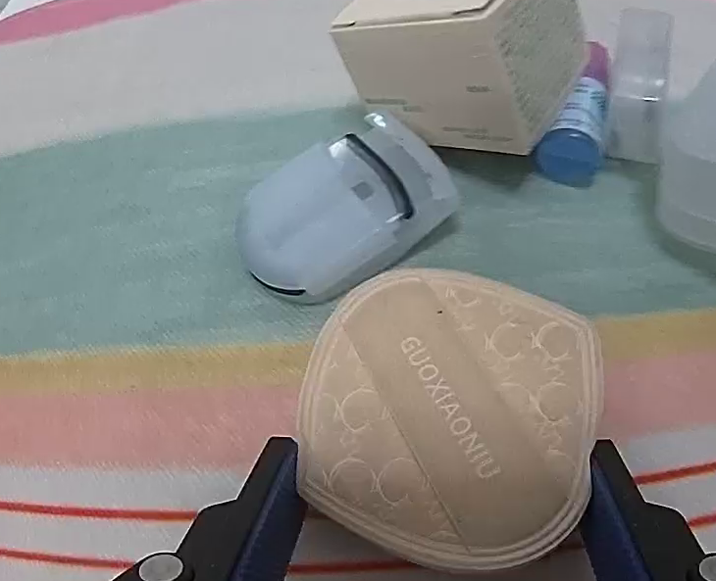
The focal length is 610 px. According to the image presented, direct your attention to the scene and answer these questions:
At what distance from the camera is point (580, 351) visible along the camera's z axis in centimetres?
11.6

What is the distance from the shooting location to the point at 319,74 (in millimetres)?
201

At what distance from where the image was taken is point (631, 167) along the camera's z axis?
0.558 ft

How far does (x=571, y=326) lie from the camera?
11.9 centimetres

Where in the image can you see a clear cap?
(640, 78)

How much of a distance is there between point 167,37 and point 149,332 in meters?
0.138

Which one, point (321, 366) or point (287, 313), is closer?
point (321, 366)

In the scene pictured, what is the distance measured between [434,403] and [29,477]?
4.16 inches

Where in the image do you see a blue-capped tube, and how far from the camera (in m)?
[577,128], 0.154 m

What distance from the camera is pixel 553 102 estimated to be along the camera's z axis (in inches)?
6.05

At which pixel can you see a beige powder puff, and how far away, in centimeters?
(445, 412), 11.2 centimeters

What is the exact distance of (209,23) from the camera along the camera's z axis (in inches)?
8.96

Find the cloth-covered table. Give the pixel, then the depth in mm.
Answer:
[47,225], 177 mm

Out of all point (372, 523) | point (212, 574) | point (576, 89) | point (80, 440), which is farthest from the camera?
point (576, 89)

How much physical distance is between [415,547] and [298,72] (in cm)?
16.2

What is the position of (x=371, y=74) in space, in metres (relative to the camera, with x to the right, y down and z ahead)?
(0.003, -0.059, 0.159)

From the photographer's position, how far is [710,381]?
0.132m

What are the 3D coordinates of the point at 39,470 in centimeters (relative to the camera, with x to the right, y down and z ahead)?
(-8.3, 4.5, 13.5)

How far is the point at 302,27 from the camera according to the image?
0.716 feet

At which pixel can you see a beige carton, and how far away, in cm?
[469,49], 13.2 cm

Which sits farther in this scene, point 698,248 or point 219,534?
point 698,248

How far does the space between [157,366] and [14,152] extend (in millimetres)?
119

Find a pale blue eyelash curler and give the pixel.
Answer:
(342, 217)
